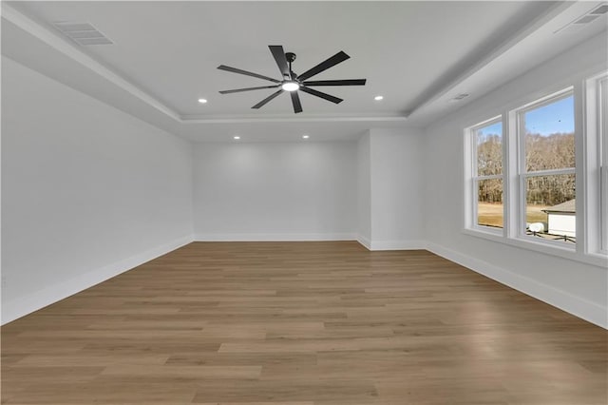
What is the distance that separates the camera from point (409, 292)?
3.15m

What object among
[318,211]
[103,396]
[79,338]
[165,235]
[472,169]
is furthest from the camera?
[318,211]

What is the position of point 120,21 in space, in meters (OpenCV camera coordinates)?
(-1.63, -1.60, 2.29)

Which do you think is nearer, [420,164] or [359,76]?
[359,76]

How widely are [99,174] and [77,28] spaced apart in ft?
6.70

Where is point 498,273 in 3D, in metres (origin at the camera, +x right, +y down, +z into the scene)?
(2.65, 0.96, 3.53)

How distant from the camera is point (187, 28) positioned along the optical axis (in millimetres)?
2402

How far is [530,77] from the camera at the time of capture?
3.05 m

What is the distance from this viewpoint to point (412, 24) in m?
2.40

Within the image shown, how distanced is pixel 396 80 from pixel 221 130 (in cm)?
366

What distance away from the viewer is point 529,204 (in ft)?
10.8

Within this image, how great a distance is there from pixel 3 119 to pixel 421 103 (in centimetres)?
543

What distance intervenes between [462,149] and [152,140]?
5.70 meters

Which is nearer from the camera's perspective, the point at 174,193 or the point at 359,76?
the point at 359,76

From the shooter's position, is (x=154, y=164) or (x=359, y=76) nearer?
(x=359, y=76)

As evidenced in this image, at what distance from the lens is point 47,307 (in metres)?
2.83

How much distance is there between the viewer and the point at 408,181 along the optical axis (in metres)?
5.58

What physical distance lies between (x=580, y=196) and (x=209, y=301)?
3995mm

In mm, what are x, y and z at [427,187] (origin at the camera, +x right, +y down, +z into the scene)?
(2609, -312, 5488)

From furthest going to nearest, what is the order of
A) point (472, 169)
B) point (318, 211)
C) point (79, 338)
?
point (318, 211) > point (472, 169) > point (79, 338)

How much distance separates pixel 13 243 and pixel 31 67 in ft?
6.12

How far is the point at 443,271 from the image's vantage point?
13.1 ft

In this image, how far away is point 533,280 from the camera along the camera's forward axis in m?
3.00
